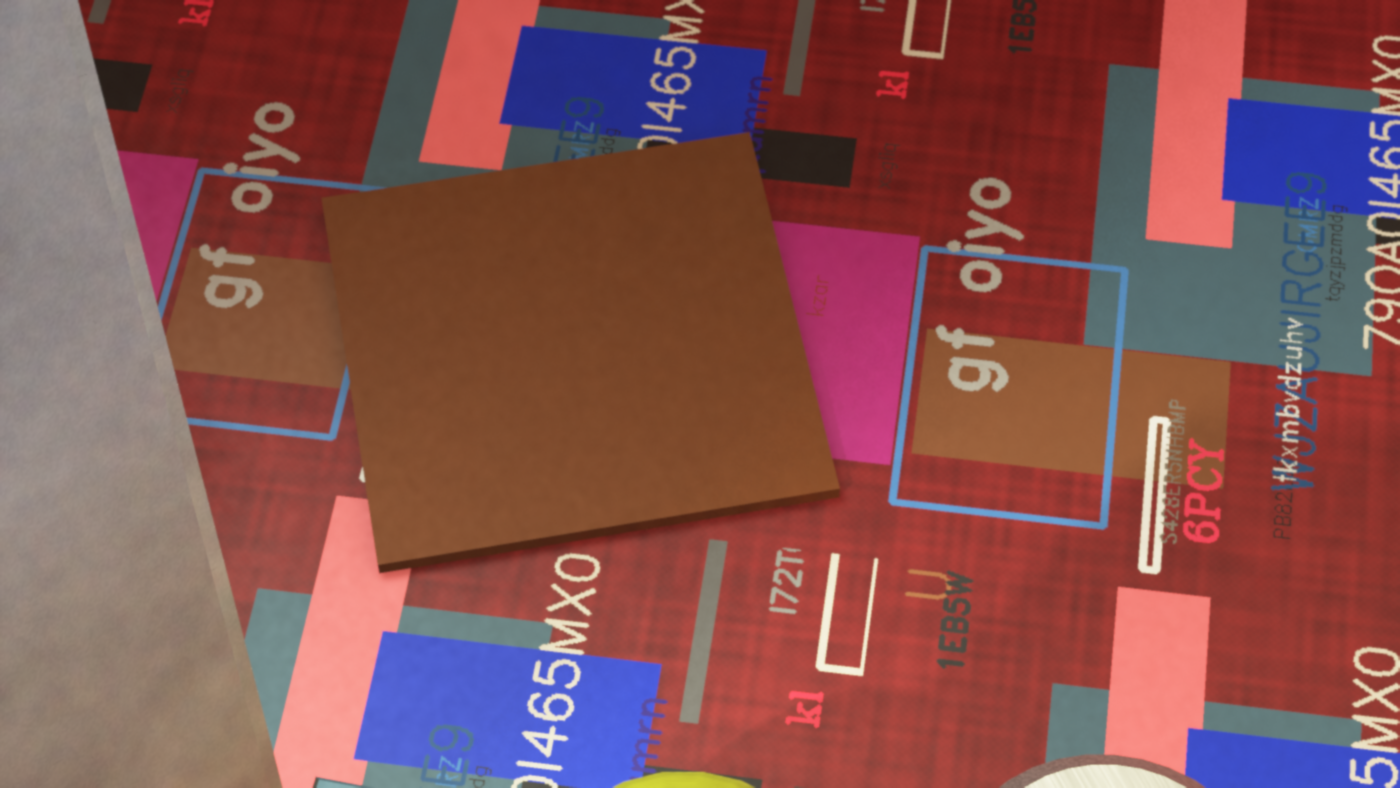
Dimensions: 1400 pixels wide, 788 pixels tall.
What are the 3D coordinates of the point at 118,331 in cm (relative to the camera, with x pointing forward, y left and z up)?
(49.8, 9.2, 1.0)

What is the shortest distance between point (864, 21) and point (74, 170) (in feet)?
1.132

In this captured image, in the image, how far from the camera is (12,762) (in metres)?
0.540

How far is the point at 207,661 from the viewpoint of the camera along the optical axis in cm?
58.5

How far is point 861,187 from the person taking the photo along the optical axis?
2.457 ft

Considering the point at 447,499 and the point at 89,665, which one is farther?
the point at 447,499

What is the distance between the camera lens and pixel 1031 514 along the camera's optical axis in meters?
0.697

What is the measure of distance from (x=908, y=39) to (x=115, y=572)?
30.4 centimetres

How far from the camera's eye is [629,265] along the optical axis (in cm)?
73.2

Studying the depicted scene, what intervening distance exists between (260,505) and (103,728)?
0.143 meters

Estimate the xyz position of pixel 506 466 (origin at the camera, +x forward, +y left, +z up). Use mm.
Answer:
(701, 43, -16)

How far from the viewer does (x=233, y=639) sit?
59.8 centimetres

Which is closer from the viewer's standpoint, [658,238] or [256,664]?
[256,664]

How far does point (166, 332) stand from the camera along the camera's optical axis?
2.386 ft

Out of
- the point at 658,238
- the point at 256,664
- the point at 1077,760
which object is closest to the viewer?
the point at 1077,760

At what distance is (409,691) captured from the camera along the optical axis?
674 millimetres

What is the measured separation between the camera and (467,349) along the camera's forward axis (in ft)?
2.359

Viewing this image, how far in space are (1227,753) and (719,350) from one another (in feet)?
0.482

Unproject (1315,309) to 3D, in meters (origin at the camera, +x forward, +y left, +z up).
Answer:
(0.727, -0.142, 0.019)

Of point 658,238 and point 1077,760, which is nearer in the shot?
point 1077,760

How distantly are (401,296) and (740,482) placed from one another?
9.3cm

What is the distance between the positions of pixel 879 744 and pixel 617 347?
0.115 meters

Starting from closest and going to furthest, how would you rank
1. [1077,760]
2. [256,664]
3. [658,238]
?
[1077,760], [256,664], [658,238]
